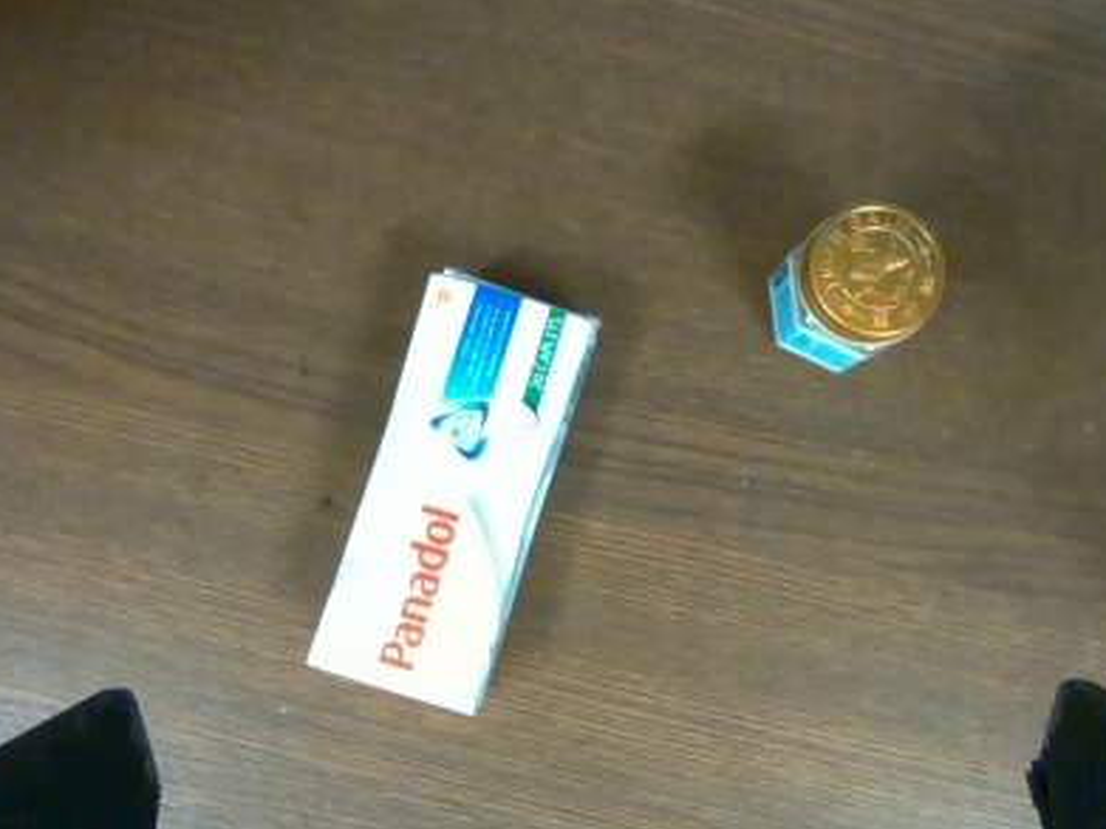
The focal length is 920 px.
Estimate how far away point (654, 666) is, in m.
0.291
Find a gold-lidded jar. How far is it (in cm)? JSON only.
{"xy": [864, 278], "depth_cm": 25.6}
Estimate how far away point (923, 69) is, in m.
0.319
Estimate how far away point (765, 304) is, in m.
0.306
